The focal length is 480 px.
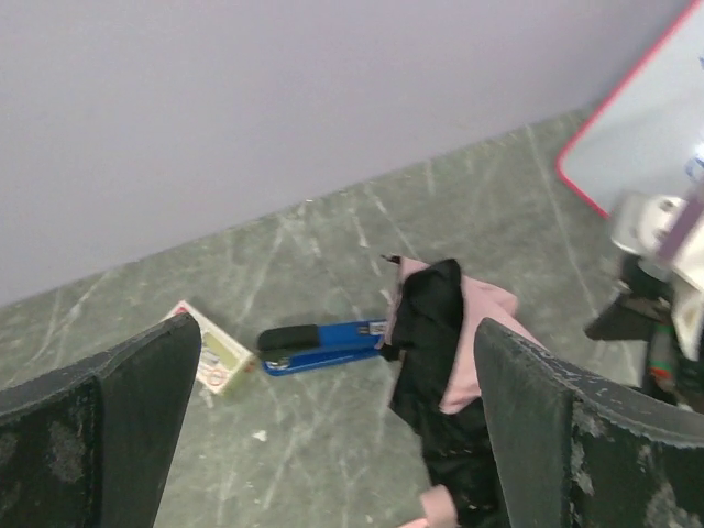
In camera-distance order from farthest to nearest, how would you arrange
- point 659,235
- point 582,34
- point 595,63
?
point 595,63
point 582,34
point 659,235

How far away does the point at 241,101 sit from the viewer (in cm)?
47.6

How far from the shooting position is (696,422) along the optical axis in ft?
0.230

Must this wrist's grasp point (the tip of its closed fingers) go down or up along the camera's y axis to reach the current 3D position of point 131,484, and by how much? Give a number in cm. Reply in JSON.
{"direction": "down", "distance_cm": 3.0}

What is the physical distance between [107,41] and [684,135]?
0.559 meters

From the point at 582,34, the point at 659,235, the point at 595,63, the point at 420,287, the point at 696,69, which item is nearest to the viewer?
the point at 659,235

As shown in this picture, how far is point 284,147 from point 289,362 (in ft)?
0.797

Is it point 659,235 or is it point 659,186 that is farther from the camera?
point 659,186

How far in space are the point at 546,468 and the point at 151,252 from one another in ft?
2.006

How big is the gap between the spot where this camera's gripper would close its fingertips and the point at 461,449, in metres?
0.322

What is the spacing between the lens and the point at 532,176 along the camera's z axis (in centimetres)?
61.3

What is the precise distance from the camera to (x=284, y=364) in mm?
520

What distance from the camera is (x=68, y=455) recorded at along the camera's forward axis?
0.266 feet

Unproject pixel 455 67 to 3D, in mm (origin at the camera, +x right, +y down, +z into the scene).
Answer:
(116, -220, 530)

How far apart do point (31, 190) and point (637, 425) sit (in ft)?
1.849

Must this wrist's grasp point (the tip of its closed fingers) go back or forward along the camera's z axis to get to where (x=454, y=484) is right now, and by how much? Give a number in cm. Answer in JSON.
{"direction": "forward", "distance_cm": 26.5}

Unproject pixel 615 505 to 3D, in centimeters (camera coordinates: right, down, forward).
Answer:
(3.8, 3.5, 6.8)

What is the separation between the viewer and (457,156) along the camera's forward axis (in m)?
0.643

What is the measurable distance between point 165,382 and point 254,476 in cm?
40.1

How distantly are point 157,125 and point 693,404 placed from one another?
482mm

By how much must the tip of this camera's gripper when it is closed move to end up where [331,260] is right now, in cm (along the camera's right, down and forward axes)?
(-2.0, -2.3, 43.7)

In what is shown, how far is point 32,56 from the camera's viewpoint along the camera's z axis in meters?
0.375

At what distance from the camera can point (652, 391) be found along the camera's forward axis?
0.244m

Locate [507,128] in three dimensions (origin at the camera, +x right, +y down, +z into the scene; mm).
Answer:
(214, -187, 650)

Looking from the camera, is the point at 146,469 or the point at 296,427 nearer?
the point at 146,469

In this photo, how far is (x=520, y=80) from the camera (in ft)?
1.910

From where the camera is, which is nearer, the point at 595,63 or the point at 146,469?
the point at 146,469
